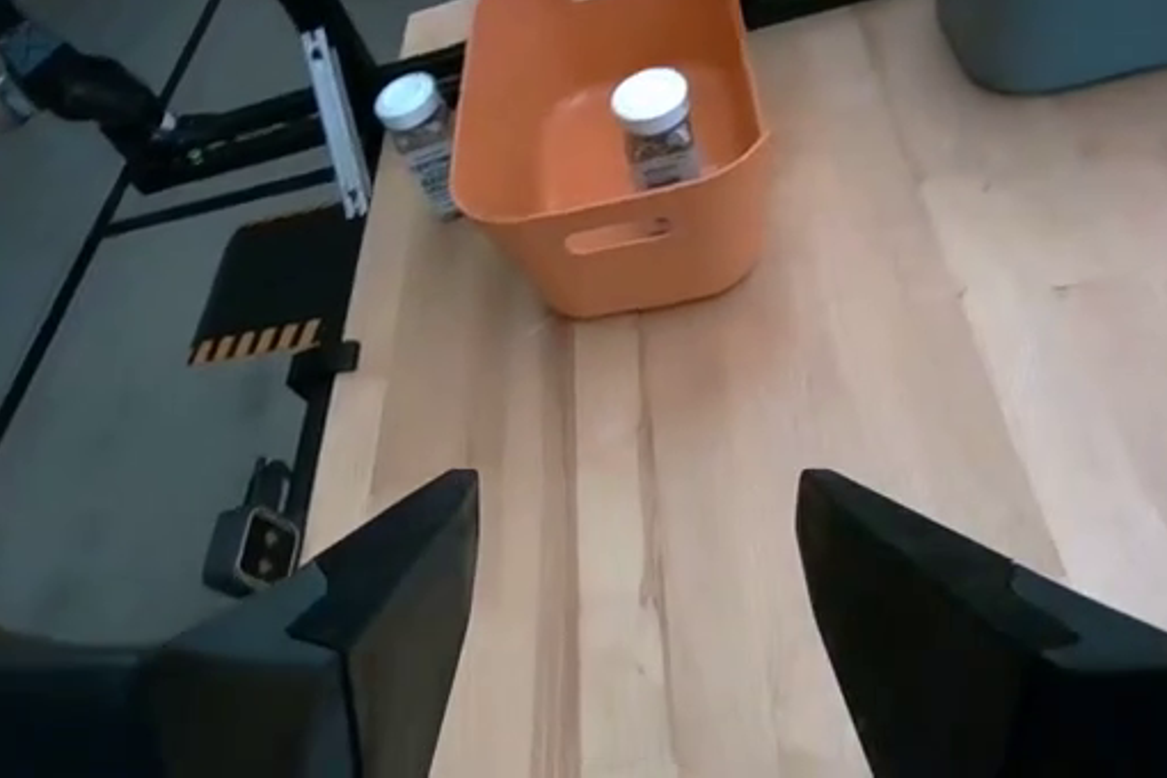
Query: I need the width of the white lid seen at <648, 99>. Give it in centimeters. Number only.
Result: 4.3
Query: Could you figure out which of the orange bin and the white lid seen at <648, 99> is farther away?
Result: orange bin
